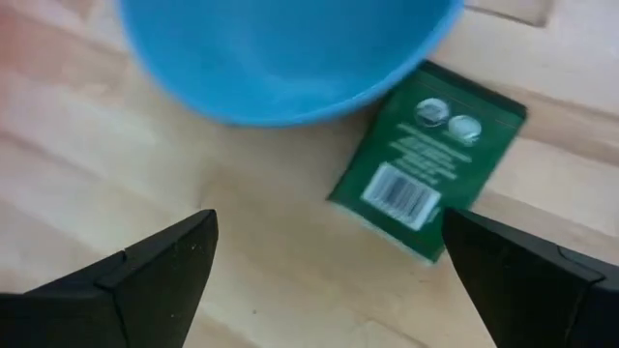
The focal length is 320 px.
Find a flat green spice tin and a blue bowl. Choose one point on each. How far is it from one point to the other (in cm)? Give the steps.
Flat green spice tin: pixel (428, 174), depth ≈ 14.0 cm
Blue bowl: pixel (289, 48), depth ≈ 18.5 cm
Difference across the image ≈ 9.8 cm
Depth difference = 18.5 - 14.0 = 4.5 cm
Straight-line distance = √(difference across the image² + depth difference²) = √(9.8² + 4.5²) = 10.8 cm
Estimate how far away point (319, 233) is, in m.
0.18
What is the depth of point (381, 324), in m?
0.17
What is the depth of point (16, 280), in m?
0.23
